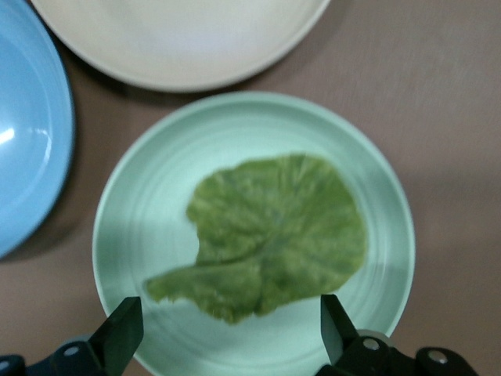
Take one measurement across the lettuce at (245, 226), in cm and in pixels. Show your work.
Physical size ≈ 9.8 cm
Endpoints: (225, 169), (274, 310)
Apparent size = √((274 − 225)² + (310 − 169)²) = 149 px
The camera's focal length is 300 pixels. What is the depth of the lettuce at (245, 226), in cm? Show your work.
Distance = focal length × physical size / apparent size = 300 × 9.8 / 149 = 19.7 cm
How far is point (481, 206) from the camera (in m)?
0.202
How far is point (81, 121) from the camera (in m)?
0.202
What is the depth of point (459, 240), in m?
0.205
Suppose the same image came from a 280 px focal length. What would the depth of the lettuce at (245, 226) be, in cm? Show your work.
Distance = focal length × physical size / apparent size = 280 × 9.8 / 149 = 18.4 cm
